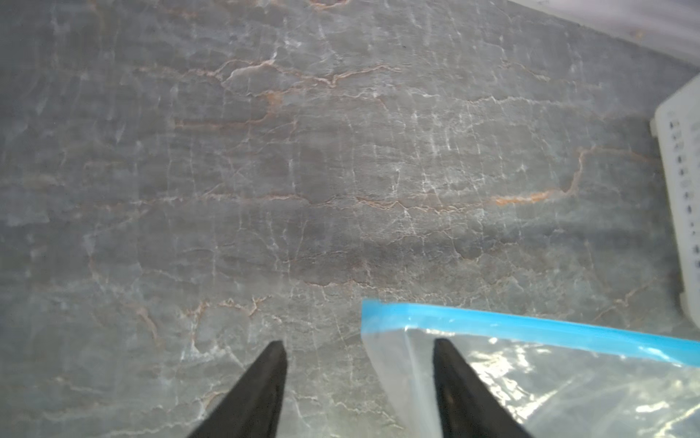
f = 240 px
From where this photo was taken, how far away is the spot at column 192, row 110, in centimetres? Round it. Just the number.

17

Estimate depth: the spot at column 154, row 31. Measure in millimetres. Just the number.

176

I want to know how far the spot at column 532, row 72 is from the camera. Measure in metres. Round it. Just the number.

0.23

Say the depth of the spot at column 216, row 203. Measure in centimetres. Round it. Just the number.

16

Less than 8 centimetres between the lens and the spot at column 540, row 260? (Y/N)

N

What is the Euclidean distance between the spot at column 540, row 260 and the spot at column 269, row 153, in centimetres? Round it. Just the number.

22

